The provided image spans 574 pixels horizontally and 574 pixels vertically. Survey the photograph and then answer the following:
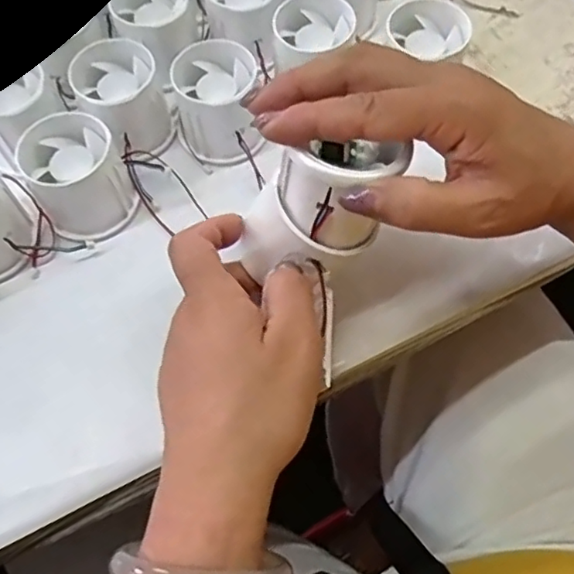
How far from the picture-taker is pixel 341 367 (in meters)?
0.32

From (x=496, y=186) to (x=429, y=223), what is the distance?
0.103ft

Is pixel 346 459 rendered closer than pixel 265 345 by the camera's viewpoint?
No

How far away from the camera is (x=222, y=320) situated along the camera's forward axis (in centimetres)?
24.1

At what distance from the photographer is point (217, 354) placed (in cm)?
23.6

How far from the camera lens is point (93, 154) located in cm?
33.1

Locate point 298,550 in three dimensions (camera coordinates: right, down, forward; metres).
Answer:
(0.009, 0.206, 0.463)

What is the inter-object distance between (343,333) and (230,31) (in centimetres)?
21.1

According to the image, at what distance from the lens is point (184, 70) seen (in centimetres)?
35.8

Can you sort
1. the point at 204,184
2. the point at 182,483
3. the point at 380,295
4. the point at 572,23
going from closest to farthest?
the point at 182,483, the point at 380,295, the point at 204,184, the point at 572,23

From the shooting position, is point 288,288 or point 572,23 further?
point 572,23

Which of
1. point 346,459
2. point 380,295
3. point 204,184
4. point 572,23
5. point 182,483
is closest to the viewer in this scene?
point 182,483

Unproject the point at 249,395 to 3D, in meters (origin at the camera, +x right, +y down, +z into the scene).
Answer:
(-0.014, 0.042, 0.227)

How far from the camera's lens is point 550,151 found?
24.0cm

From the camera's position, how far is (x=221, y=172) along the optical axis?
366 millimetres

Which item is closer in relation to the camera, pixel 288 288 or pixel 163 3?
pixel 288 288

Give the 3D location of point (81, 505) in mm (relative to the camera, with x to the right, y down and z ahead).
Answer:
(-100, 107, 288)

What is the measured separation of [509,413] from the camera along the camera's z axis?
0.40 m

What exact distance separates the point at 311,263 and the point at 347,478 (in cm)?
51.7

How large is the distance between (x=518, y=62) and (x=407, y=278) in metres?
0.19

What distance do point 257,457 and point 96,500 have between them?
115 mm

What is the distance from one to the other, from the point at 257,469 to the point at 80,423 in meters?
0.13

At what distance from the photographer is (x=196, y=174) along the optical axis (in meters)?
0.37
